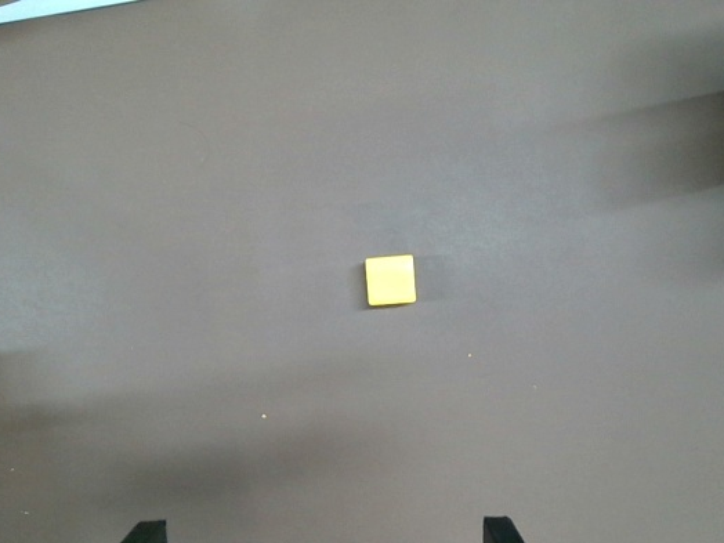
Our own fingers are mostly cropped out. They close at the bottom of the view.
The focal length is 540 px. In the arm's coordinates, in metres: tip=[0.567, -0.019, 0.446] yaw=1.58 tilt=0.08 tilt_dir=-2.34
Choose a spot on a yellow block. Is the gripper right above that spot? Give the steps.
Yellow block: pixel (390, 272)
Where the gripper would land: (369, 361)
Gap right in the picture: about 0.024 m
Gap up in the picture: about 0.099 m
Picture right, in the arm's axes = (cos(yaw), sin(yaw)) = (cos(1.58), sin(1.58)) = (-0.009, 1.000)
Picture up, in the arm's axes = (-sin(yaw), cos(yaw)) = (-1.000, -0.009)
Move = gap right * picture right + gap up * picture up = 0.024 * (-0.009, 1.000) + 0.099 * (-1.000, -0.009) = (-0.099, 0.023) m
New position = tip + move = (0.567, -0.019) + (-0.099, 0.023) = (0.468, 0.004) m
Distance to move = sqrt((-0.099)^2 + 0.023^2) = 0.102 m
Lined up (within 0.02 m)? 0.102 >= 0.02, so no
